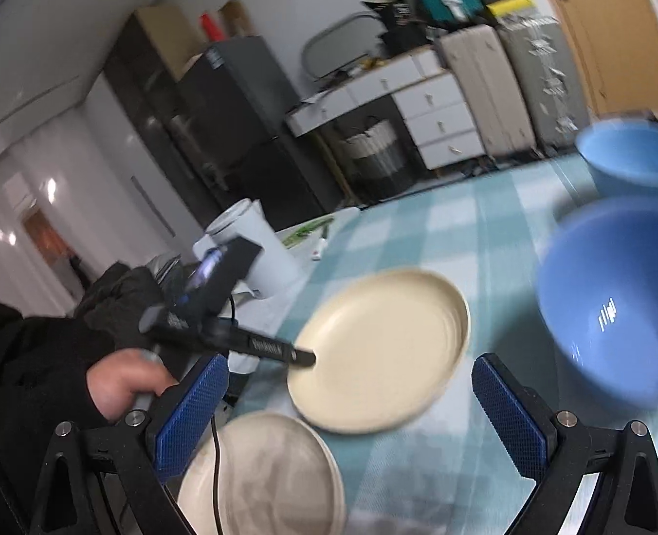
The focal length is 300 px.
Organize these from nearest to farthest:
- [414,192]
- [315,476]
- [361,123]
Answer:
1. [315,476]
2. [414,192]
3. [361,123]

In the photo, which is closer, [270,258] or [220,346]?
[220,346]

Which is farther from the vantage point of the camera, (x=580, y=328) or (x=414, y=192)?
(x=414, y=192)

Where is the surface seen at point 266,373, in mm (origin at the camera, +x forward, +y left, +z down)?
(359, 80, 134)

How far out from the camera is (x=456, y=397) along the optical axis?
20.8cm

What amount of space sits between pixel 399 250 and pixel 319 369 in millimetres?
206

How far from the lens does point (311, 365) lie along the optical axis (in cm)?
31.5

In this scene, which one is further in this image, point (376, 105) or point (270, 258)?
point (376, 105)

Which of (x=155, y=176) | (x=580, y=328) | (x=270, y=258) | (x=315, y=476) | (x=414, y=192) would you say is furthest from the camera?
(x=155, y=176)

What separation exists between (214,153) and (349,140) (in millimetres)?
1057

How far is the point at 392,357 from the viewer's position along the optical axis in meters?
0.276

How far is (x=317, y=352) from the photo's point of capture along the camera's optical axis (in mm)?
330

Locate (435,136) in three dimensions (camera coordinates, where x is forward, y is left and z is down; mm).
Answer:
(1418, -559, -705)

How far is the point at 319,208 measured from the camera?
198.9cm

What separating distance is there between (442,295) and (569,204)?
22.2 cm

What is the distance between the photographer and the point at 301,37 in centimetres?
164.9

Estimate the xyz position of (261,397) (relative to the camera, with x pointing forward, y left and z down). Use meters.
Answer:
(0.328, 0.083, 0.155)

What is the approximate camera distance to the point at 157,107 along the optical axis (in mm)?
1899

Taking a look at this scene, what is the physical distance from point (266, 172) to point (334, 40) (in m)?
1.037

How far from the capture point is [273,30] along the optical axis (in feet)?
5.450

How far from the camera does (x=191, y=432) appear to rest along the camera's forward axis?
7.7 centimetres

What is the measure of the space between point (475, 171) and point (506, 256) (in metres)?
1.368

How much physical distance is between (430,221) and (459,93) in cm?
121.4
